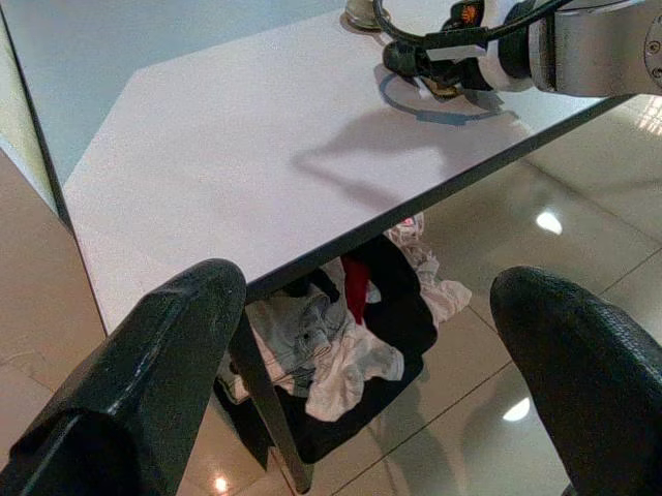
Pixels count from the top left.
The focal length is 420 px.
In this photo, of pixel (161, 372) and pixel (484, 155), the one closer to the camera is pixel (161, 372).
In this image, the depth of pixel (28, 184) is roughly 23cm.
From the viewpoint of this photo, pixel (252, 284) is 22cm away.
